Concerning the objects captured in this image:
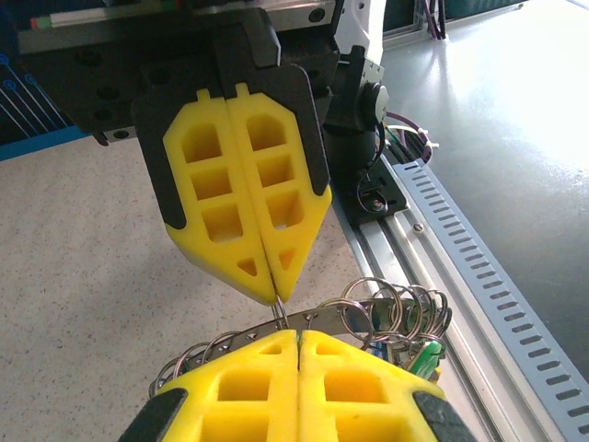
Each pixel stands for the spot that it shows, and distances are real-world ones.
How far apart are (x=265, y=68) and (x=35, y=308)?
43.9cm

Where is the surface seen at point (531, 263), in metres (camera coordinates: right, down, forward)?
(0.229, 0.042, 0.343)

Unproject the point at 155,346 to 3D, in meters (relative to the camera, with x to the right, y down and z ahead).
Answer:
(-0.137, 0.124, 0.352)

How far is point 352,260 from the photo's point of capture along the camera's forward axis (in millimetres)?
377

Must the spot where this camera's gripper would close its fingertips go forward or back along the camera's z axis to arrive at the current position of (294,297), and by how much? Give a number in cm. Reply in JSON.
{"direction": "forward", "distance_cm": 26.8}

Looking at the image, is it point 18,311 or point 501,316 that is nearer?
point 501,316

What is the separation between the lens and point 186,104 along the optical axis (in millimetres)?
100

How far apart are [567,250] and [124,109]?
0.399 meters

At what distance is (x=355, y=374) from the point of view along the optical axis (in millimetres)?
70

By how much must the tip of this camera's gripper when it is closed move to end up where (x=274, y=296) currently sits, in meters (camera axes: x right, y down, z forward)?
(-0.007, -0.012, 0.014)

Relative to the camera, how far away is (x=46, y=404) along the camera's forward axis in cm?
33.2

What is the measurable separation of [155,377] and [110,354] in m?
0.058

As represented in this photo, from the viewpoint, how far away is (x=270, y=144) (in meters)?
0.115

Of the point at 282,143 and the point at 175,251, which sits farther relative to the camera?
the point at 175,251

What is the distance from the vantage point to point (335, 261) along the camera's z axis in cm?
38.0

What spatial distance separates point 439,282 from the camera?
0.346 metres

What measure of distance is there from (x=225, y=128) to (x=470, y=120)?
47.7 centimetres

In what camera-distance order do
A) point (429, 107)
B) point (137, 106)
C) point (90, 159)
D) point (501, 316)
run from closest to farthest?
point (137, 106), point (501, 316), point (429, 107), point (90, 159)

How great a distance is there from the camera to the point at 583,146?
1.393 feet

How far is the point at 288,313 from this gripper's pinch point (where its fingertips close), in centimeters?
26.5

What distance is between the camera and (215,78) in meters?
0.104

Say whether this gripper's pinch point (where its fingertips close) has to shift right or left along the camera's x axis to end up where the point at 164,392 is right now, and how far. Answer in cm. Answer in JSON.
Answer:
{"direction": "left", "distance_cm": 2.4}

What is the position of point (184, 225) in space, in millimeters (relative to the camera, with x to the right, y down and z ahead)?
(-31, 1, 100)

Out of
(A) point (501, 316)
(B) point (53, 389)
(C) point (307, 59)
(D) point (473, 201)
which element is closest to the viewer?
(C) point (307, 59)

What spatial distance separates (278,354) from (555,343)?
0.319 m

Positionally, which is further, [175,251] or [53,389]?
[175,251]

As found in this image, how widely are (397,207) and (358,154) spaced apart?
0.249 feet
